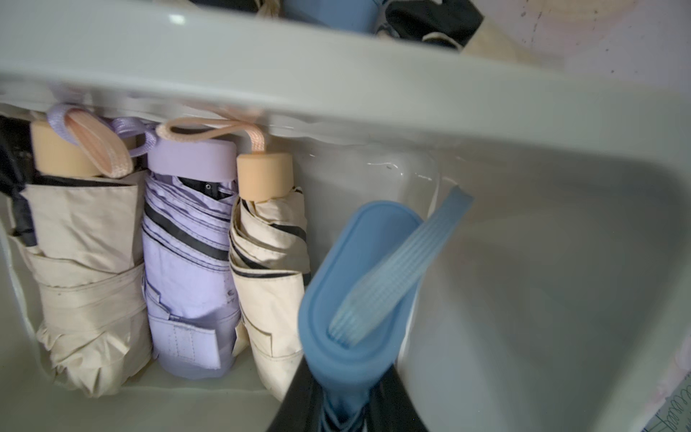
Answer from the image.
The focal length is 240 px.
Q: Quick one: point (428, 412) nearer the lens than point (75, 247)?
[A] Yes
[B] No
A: B
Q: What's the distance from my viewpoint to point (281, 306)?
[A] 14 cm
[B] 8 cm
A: A
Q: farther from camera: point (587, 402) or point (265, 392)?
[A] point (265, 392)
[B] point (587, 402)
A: A
